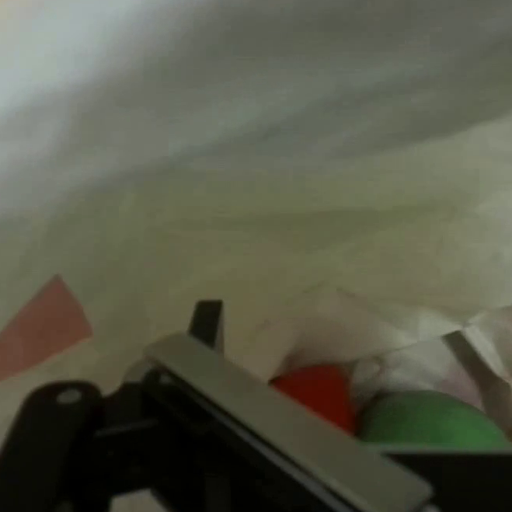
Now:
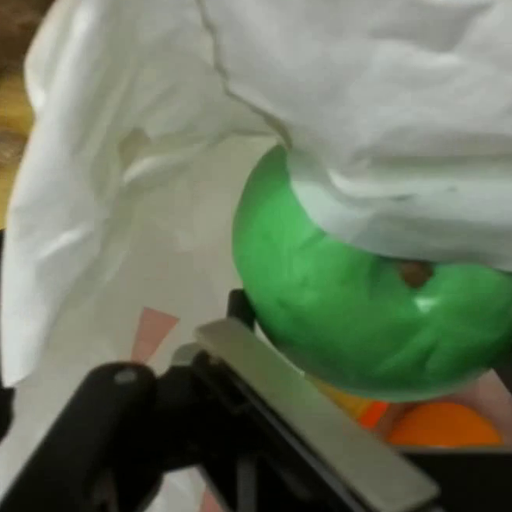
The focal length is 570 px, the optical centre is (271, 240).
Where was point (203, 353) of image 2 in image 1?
on the gripper
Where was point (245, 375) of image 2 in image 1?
on the gripper
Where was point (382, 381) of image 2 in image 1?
moved
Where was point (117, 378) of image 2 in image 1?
on the gripper
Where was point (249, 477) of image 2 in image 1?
on the gripper
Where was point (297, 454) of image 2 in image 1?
on the gripper
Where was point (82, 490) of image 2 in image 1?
on the gripper
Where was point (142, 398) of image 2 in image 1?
on the gripper
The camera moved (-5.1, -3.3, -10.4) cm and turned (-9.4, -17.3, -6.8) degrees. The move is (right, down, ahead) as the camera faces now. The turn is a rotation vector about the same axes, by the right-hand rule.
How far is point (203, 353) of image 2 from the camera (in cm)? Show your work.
In image 1: it moves with the camera, so can't triangulate
Estimated depth ≈ 12.0 cm
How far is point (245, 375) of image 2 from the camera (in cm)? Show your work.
In image 1: it moves with the camera, so can't triangulate
Estimated depth ≈ 10.7 cm
